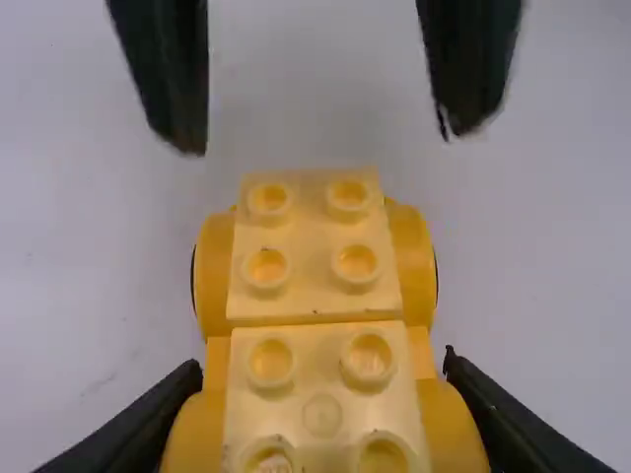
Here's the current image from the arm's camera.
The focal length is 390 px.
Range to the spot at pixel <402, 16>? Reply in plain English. Measured from the camera, the spot at pixel <402, 16> is 8.6 inches away.
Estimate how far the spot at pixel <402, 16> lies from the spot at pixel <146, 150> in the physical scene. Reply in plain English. The real-world distance between the spot at pixel <146, 150> and the spot at pixel <402, 16> is approximately 6.4 inches.
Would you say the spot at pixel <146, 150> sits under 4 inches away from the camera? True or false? false
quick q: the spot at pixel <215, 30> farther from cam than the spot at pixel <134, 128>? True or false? true
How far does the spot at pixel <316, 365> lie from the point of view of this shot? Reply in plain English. Measured from the camera, the spot at pixel <316, 365> is 2.7 inches away.
